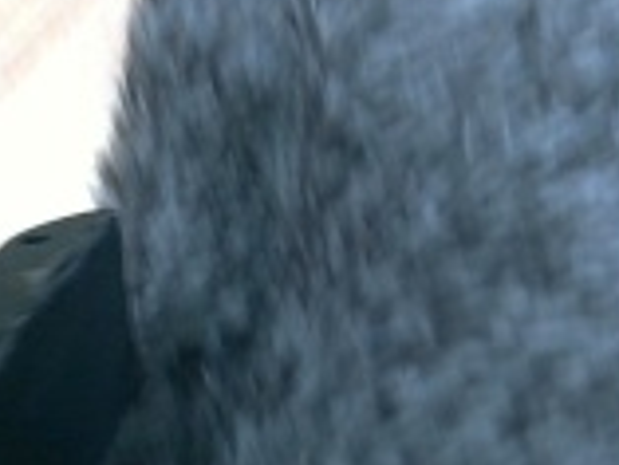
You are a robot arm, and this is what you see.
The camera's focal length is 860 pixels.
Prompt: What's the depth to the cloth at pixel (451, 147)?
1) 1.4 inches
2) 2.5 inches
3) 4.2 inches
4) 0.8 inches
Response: 3)

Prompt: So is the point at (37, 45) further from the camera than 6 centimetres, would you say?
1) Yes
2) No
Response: 1)

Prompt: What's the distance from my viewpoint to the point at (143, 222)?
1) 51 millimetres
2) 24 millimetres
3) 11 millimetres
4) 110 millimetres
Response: 4)

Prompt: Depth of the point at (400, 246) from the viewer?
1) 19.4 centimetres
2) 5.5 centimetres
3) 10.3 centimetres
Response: 3)

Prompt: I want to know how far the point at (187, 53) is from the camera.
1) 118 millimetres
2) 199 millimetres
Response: 1)

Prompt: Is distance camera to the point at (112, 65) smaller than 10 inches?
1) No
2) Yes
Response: 2)

